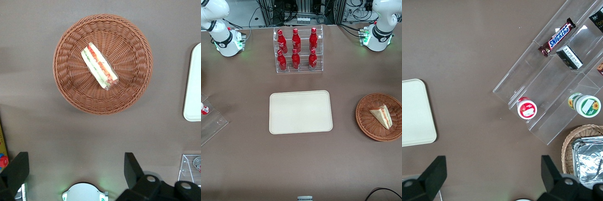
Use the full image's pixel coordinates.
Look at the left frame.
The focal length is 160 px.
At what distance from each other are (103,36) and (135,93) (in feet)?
0.665

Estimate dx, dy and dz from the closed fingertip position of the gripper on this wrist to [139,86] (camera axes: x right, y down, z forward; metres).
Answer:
(0.143, -0.098, 0.352)

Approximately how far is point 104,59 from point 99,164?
43.0cm

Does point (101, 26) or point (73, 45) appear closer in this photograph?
point (101, 26)

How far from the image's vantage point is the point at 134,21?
1.621 feet

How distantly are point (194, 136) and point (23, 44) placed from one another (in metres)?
0.683

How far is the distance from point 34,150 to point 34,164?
6.7cm

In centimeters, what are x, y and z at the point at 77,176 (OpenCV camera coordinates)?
(-9.8, 32.6, 68.1)

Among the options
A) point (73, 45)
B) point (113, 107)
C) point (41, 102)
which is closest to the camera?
point (73, 45)

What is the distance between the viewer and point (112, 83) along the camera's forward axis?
0.421 m

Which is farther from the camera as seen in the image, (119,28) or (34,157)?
(34,157)

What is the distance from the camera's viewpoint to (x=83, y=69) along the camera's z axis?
519 millimetres

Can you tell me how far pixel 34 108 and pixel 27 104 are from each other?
2.9 centimetres

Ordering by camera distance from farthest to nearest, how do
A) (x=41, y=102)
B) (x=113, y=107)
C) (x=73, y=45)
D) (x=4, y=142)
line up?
(x=4, y=142)
(x=41, y=102)
(x=113, y=107)
(x=73, y=45)

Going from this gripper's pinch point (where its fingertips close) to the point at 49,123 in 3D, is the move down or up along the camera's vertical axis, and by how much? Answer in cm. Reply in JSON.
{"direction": "down", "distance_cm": 3.3}

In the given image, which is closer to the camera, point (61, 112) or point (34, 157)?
point (61, 112)

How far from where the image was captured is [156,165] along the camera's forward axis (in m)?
0.665

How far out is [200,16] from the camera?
19.46 inches

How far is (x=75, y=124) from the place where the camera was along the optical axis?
0.601 m

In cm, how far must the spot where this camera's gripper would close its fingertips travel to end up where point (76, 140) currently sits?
47.7

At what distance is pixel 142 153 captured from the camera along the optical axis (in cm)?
64.6

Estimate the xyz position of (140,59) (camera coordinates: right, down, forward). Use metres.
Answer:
(0.120, -0.124, 0.502)

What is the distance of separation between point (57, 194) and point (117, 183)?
275mm

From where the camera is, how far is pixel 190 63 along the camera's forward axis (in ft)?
1.754

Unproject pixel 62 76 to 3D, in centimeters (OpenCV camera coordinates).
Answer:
(-11.9, -7.5, 50.3)

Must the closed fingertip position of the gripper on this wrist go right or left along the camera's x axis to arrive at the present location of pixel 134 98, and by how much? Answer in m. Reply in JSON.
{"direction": "right", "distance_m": 0.128}

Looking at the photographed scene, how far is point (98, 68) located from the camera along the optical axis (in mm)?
436
